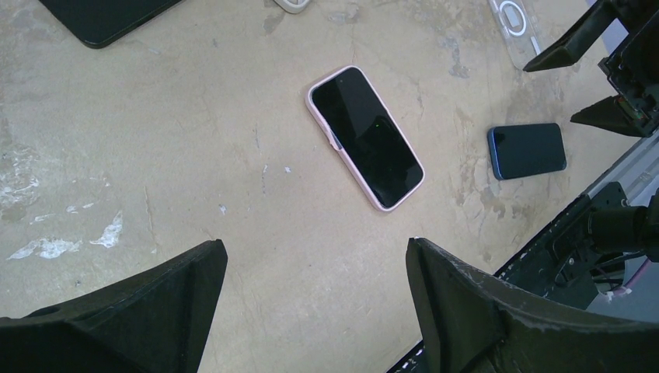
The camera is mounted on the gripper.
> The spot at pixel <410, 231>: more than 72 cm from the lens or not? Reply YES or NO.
NO
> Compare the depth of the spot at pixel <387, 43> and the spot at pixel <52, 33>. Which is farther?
spot at pixel <387, 43>
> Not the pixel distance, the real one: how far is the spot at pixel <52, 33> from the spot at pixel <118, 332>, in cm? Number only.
30.1
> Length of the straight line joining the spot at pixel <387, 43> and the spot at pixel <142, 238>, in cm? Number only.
32.8
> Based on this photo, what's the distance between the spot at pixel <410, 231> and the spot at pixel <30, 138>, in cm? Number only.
34.8
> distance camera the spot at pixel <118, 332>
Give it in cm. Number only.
7.3
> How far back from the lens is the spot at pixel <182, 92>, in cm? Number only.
29.5
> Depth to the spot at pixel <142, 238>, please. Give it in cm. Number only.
27.0
